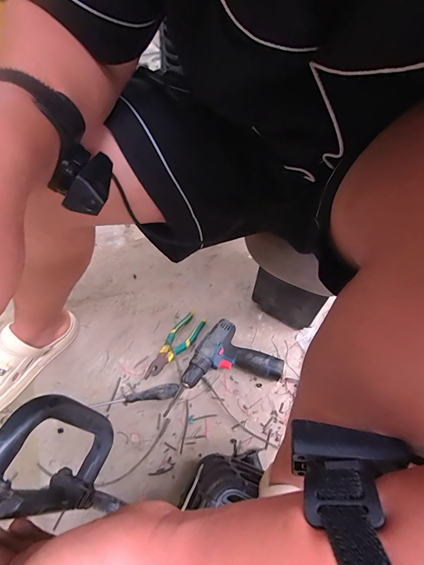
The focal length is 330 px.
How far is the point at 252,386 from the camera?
0.752 m

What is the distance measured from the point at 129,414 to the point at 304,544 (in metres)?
0.618

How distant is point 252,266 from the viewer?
927 mm

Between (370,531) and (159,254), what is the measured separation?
843 millimetres

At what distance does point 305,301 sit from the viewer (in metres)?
0.734

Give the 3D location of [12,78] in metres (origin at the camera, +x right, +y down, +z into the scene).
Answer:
(-0.140, -0.143, 0.228)

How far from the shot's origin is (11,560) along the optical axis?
0.194 meters

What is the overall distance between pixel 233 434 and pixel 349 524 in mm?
587

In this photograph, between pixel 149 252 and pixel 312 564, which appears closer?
pixel 312 564

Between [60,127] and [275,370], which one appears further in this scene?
[275,370]

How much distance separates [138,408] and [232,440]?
214 millimetres

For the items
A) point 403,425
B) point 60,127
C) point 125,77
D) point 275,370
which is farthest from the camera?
point 275,370

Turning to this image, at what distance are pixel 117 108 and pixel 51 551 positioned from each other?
1.237 ft

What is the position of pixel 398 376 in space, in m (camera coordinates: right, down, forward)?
(0.096, 0.048, 0.168)

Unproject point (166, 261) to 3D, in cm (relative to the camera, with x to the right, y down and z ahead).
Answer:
(-12.9, -5.9, 92.5)

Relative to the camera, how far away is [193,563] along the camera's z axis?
0.156m

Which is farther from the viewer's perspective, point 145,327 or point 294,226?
point 145,327

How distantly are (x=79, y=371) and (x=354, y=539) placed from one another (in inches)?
27.91

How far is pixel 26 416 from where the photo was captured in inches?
8.77

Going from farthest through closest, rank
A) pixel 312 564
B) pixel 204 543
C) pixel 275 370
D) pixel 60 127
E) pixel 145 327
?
pixel 145 327 → pixel 275 370 → pixel 60 127 → pixel 204 543 → pixel 312 564

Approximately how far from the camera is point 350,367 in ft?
0.655

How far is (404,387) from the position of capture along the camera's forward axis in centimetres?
16.7

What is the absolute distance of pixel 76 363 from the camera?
0.754 meters
